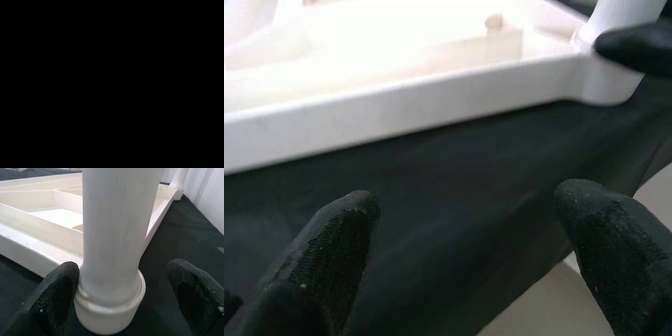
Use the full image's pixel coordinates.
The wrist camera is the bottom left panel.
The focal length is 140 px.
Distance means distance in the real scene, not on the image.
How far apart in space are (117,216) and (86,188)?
1.9 cm

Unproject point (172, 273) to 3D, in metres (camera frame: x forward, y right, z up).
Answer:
(0.091, 0.039, -0.015)

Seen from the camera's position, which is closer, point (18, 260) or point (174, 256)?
point (18, 260)

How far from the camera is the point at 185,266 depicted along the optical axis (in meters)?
0.079

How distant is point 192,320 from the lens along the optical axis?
7.2cm

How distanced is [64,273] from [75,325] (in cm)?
5.2

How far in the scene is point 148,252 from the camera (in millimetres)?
217

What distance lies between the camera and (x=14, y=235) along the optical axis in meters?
0.134

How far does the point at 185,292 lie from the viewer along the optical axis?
3.08 inches

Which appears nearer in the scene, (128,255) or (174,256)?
(128,255)

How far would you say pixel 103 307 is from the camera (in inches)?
3.49

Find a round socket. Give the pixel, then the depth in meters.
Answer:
(110,308), 0.088 meters

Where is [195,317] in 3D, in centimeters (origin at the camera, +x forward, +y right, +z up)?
(7.0, 4.1, -3.3)

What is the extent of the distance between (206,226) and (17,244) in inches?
15.01

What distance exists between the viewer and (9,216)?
159 millimetres

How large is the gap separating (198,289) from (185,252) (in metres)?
0.183

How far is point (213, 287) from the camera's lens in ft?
0.207

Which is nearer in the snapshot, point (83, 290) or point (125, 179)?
point (125, 179)
